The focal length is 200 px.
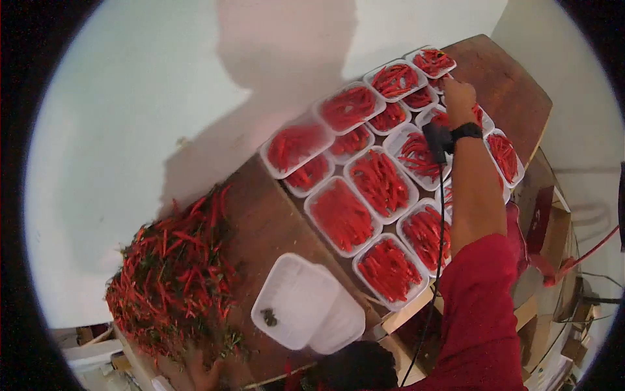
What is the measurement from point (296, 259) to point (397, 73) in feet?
1.365

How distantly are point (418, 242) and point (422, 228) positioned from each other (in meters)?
0.026

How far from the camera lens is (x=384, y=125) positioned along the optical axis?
35.7cm

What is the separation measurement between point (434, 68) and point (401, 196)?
328 mm

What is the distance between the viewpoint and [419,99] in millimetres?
353

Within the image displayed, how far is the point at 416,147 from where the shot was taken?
1.172ft

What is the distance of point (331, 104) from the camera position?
0.348m

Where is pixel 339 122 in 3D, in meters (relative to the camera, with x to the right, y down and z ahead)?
(0.017, -0.157, 0.348)

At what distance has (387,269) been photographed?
0.326m

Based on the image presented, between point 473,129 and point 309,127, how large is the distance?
281 mm

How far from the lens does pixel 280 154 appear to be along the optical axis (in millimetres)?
355

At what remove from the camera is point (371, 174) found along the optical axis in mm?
349

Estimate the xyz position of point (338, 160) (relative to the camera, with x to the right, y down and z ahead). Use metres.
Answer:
(0.014, -0.085, 0.361)

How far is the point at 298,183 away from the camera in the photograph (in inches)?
14.43

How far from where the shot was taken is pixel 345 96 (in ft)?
1.142

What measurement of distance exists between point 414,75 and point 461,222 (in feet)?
1.109

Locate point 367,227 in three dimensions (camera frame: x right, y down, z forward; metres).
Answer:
(0.064, 0.035, 0.341)
